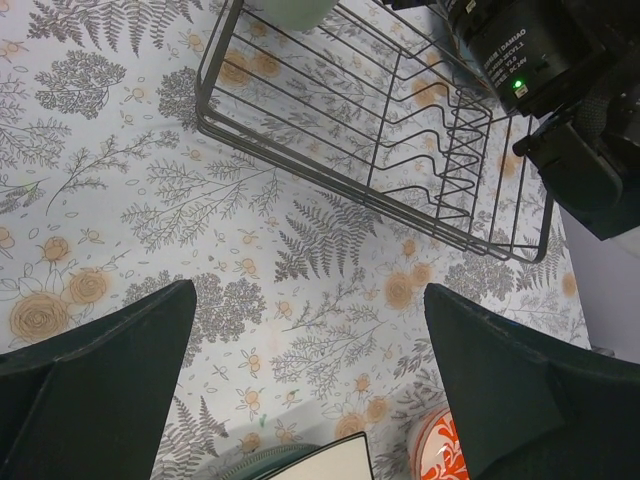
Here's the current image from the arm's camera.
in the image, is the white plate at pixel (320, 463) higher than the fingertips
No.
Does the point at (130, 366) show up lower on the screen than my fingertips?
Yes.
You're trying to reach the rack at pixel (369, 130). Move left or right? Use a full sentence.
To bring the tool in line with the rack at pixel (369, 130), nudge it right.
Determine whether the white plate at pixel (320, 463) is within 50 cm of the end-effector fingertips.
yes
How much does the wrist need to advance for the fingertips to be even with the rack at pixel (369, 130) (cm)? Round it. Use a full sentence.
The along-axis distance from the fingertips to the rack at pixel (369, 130) works out to 33 cm.
